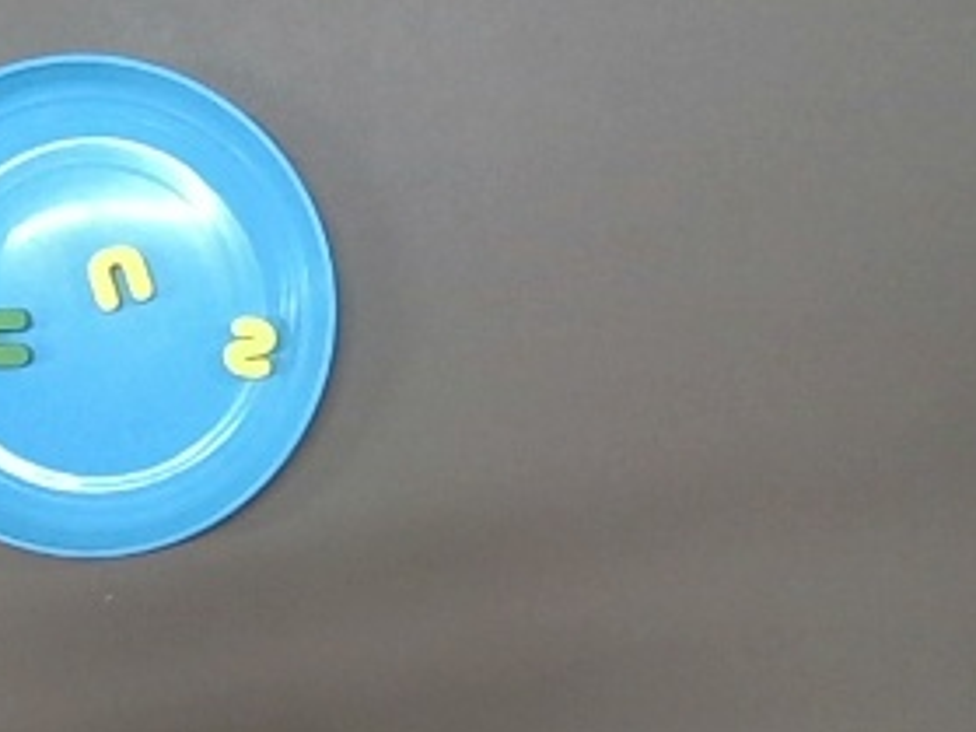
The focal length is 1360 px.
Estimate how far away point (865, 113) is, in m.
0.555
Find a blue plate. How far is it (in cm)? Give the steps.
Location: (89, 267)
Opposite edges: (85, 57), (85, 555)
Span in pixels = 555 − 57 = 498 px
Actual span ≈ 19.7 cm
Distance = focal length × actual span ÷ span in pixels = 1360 × 19.7 ÷ 498 = 53.8 cm
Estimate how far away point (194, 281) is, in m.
0.550
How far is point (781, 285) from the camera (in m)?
0.562
